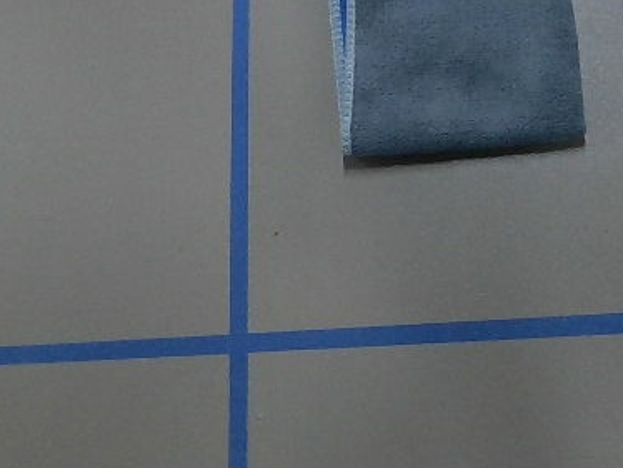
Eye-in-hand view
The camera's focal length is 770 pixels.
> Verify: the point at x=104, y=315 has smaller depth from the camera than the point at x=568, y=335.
No
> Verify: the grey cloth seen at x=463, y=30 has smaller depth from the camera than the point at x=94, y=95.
Yes
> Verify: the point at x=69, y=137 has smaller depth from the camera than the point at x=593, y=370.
No
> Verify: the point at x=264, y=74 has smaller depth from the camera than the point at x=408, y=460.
No
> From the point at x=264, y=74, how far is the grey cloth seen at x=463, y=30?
0.113 m
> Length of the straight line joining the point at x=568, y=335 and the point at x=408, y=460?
0.099 m
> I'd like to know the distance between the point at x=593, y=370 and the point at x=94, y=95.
0.313 m
